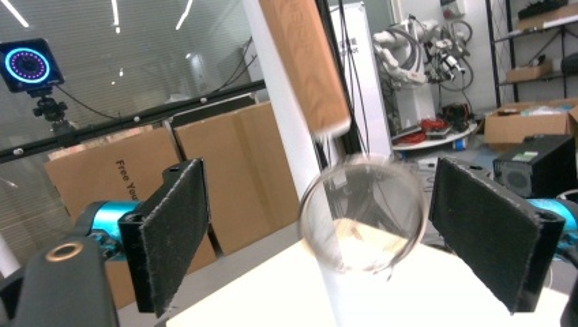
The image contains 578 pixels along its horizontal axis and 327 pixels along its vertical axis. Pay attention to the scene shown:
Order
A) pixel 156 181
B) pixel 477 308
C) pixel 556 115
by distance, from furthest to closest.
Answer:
1. pixel 556 115
2. pixel 156 181
3. pixel 477 308

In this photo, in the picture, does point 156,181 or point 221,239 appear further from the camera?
point 221,239

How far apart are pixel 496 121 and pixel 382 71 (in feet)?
3.365

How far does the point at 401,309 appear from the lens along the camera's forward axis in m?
0.396

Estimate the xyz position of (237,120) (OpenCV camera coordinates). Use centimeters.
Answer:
(-35.0, -29.4, 204.5)

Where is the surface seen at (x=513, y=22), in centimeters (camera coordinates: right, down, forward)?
(203.4, -127.6, 266.4)

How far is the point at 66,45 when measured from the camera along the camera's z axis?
2104mm

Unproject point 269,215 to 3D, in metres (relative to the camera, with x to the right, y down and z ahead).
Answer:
(-0.145, 0.394, 2.213)

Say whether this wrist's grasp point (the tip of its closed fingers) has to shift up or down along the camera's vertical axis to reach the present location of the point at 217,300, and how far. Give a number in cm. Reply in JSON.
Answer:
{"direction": "down", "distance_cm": 24.0}

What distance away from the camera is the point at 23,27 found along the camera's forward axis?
78.11 inches

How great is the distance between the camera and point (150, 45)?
2.386m

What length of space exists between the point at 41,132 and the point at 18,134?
12.2 cm

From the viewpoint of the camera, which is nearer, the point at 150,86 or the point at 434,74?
the point at 150,86

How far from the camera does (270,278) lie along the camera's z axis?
548 mm

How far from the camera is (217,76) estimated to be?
2.699 meters

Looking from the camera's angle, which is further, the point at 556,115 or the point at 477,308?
the point at 556,115

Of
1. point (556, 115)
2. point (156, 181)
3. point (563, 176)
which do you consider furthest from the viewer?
point (556, 115)

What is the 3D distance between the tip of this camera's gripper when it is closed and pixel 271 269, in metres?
0.506

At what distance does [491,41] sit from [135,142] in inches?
125.15

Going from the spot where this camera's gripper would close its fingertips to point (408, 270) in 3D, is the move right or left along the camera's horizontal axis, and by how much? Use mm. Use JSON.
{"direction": "right", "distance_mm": 179}

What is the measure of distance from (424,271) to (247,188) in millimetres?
1736

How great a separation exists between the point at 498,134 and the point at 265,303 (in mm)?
2512

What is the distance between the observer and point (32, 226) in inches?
79.33

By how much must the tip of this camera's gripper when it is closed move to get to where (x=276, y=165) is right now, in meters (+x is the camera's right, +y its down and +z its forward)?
(-0.102, 0.011, 2.082)

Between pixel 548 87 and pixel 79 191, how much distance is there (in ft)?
12.129

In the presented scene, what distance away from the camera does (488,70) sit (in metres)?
2.881

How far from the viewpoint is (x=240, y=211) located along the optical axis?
210.5 cm
